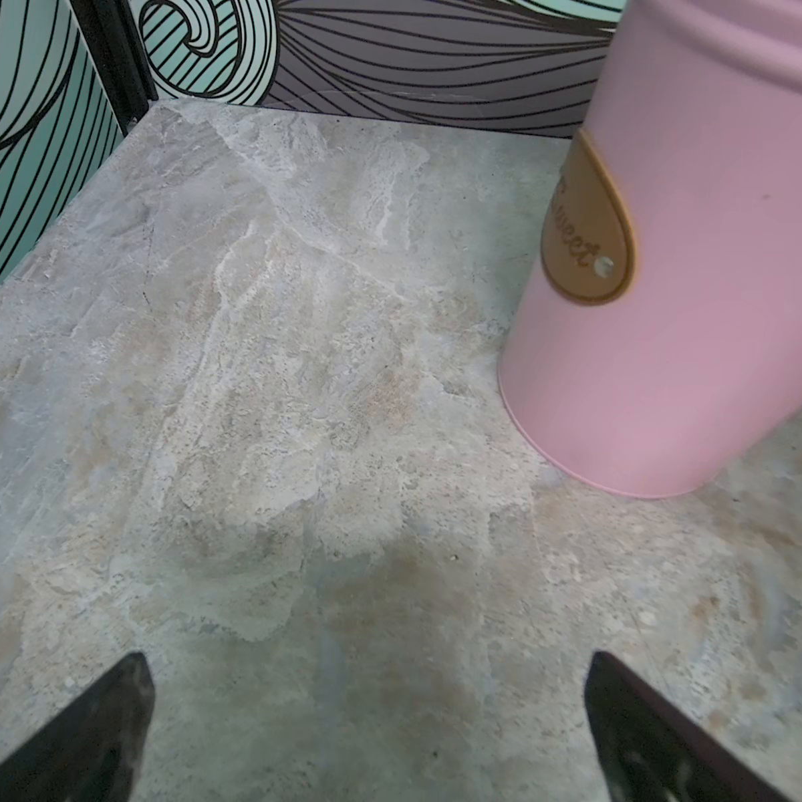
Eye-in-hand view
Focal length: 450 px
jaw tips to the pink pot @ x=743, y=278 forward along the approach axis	4 cm.
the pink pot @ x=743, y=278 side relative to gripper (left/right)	Right.
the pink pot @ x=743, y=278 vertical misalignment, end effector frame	7 cm up.
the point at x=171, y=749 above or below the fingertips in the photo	Below.
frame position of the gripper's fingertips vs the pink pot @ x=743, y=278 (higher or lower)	Lower.
